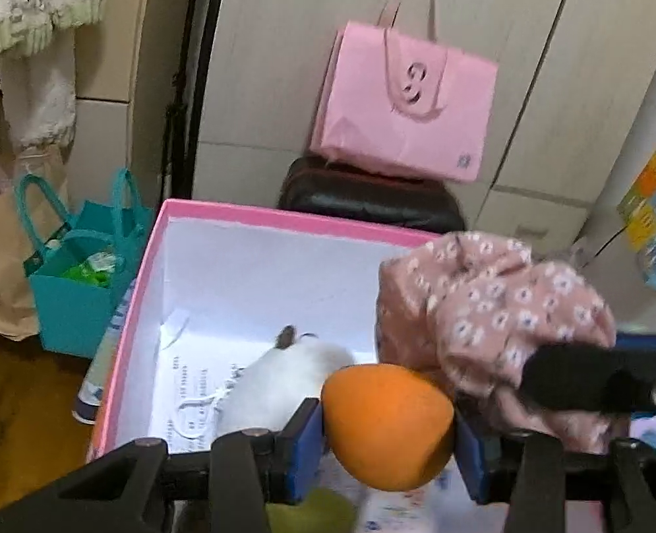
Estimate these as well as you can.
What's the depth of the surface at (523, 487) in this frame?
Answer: about 75 millimeters
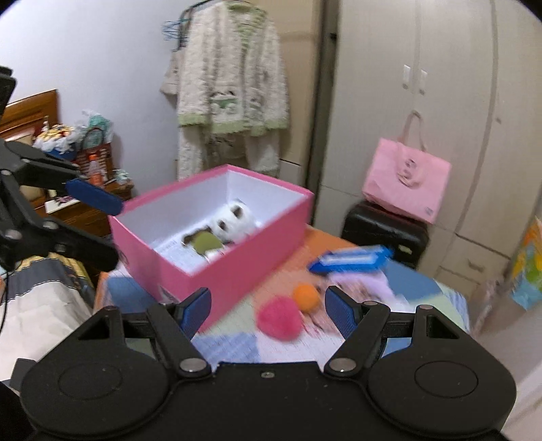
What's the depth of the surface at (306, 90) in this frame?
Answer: about 1191 millimeters
